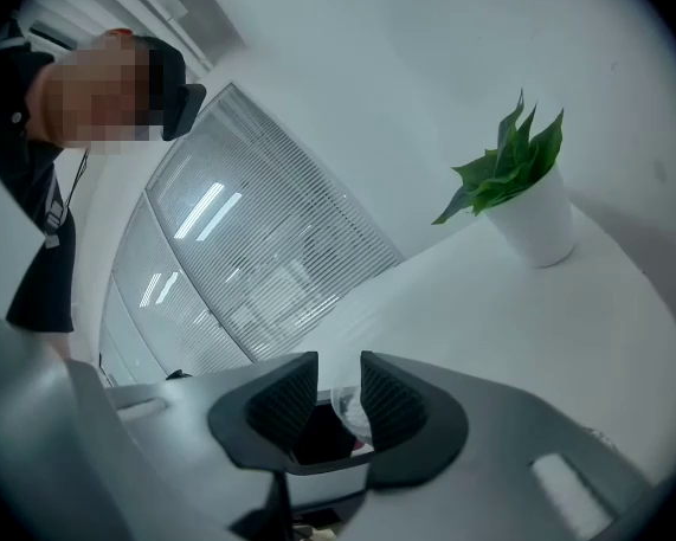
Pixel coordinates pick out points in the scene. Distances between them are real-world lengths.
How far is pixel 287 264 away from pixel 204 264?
0.596 metres

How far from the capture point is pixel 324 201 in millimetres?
906

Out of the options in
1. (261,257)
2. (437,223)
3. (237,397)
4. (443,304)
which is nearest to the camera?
(237,397)

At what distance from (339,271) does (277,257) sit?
35.3 centimetres

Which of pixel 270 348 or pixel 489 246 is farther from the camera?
pixel 270 348

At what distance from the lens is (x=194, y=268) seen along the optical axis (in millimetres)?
1024

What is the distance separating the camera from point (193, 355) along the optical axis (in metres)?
1.142

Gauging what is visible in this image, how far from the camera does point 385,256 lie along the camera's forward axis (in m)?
0.923

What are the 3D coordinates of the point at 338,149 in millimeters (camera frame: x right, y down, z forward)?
(1, -612, 798)

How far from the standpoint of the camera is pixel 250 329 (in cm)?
104.8

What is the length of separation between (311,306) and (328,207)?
21.58 inches

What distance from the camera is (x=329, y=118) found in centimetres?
72.0

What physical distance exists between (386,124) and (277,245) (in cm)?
78.9

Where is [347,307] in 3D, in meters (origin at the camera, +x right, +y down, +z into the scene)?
(0.037, 0.143, 0.692)

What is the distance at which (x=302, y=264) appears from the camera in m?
0.965

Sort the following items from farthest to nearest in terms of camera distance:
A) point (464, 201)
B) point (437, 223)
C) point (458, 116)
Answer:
point (458, 116) > point (437, 223) > point (464, 201)

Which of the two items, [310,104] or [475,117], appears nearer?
[475,117]

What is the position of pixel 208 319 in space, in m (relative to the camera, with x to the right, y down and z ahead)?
(-0.883, 0.344, 1.059)

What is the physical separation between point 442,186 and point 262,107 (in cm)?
121.6

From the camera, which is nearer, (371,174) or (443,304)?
(443,304)

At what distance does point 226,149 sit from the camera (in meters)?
0.903

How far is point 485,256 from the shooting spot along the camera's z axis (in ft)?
0.895

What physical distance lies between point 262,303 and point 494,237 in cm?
108.8
